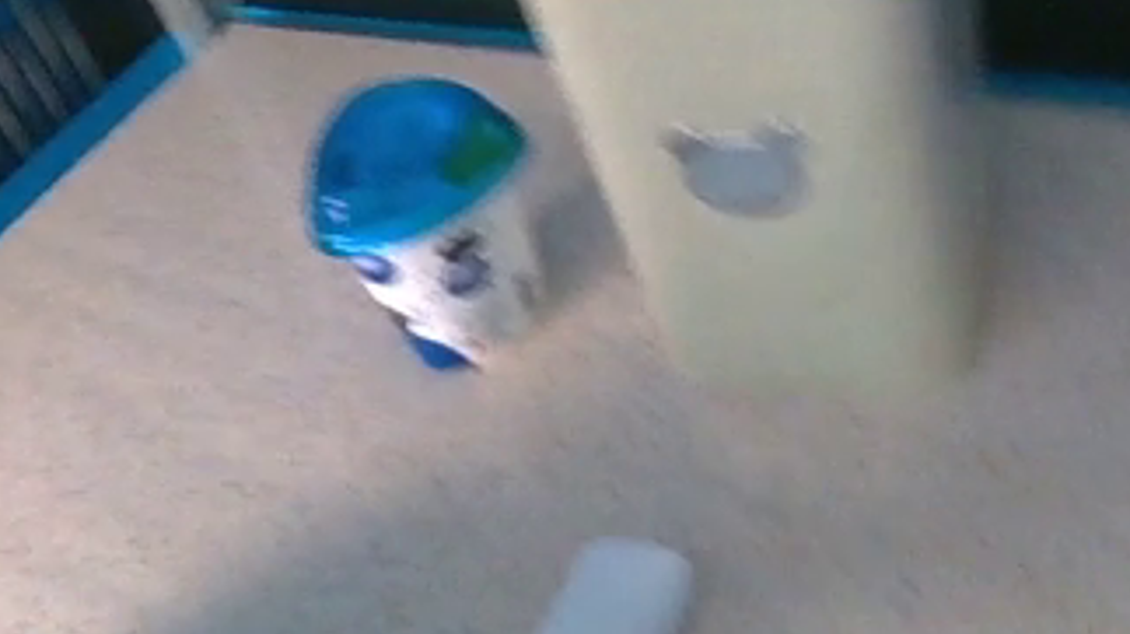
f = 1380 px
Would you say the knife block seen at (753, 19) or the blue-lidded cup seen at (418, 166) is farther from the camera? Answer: The blue-lidded cup.
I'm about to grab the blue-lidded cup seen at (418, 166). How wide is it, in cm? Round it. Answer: 9 cm.
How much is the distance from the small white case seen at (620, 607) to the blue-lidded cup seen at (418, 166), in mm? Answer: 203 mm.
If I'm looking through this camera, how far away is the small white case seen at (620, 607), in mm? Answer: 473 mm.
